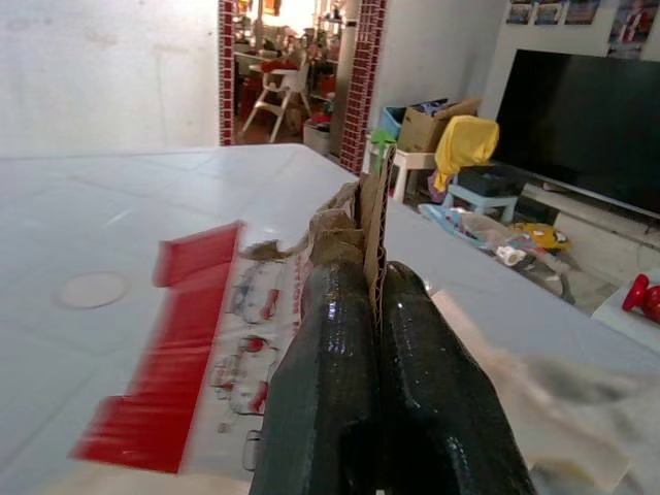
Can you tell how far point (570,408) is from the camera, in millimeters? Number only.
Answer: 258
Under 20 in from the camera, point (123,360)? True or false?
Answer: True.
